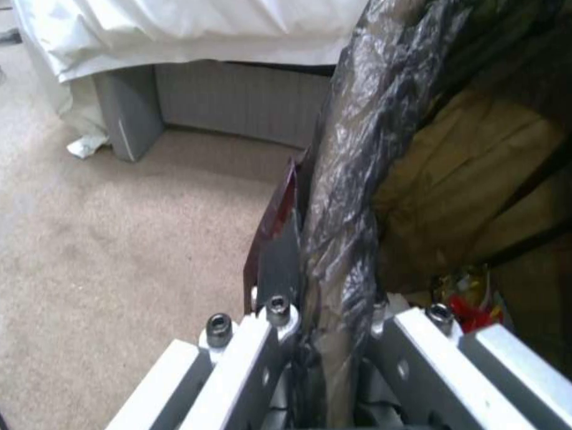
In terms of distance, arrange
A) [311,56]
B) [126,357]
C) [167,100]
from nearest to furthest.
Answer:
[126,357] < [311,56] < [167,100]

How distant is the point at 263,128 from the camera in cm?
73.8

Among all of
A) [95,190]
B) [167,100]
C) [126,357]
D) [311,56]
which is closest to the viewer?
[126,357]

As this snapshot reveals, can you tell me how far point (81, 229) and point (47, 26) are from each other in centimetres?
26.4

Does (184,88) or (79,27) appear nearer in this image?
(79,27)

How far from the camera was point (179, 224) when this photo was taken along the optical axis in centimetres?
58.9

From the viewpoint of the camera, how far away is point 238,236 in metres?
0.580

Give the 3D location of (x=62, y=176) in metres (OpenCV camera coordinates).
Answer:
(-0.496, -0.064, 0.662)

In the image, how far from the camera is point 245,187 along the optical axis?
665 mm

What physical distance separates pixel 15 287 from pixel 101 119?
12.12 inches

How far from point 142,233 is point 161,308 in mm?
149

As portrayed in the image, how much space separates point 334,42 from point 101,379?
0.489 metres

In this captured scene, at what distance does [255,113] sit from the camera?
28.29 inches

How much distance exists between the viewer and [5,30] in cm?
119.4

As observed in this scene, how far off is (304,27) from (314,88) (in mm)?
209

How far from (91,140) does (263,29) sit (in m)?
0.498

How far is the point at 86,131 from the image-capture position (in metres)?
0.699

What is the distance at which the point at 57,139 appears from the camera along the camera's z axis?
2.456 ft

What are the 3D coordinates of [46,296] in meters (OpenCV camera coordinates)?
(-0.387, 0.099, 0.478)

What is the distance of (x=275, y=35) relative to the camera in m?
0.475

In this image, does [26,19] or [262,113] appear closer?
[26,19]

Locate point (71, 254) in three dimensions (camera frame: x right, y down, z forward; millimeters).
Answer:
(-383, 53, 532)

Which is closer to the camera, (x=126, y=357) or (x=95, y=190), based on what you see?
(x=126, y=357)
